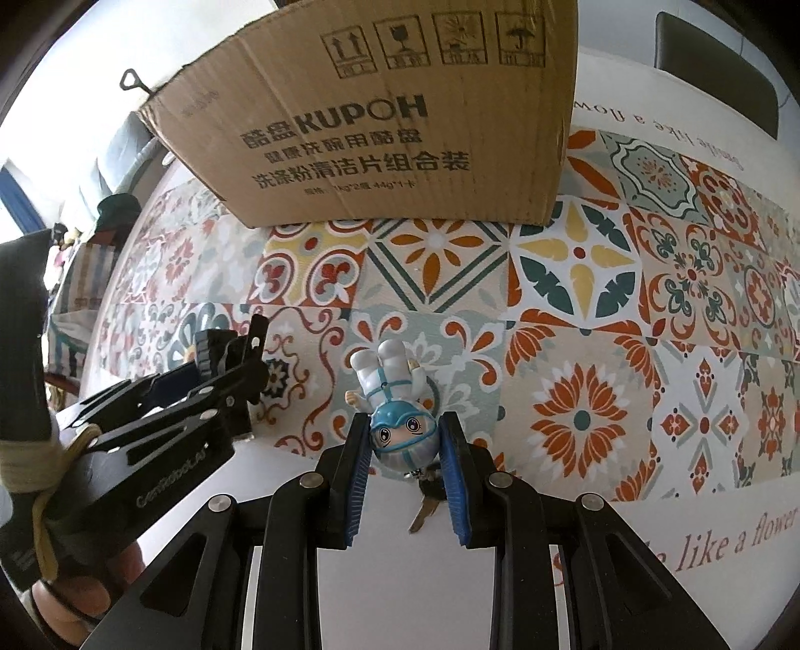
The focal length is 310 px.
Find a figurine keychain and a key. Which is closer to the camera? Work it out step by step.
Figurine keychain: pixel (404, 434), depth ~ 10.3 cm
Key: pixel (429, 506), depth ~ 14.1 cm
Compare the depths: 10.3 < 14.1
Closer to the camera: figurine keychain
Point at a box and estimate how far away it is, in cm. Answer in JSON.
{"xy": [331, 109], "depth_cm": 10.8}
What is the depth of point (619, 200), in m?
0.163
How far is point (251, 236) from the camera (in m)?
0.231
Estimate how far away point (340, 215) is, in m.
0.196
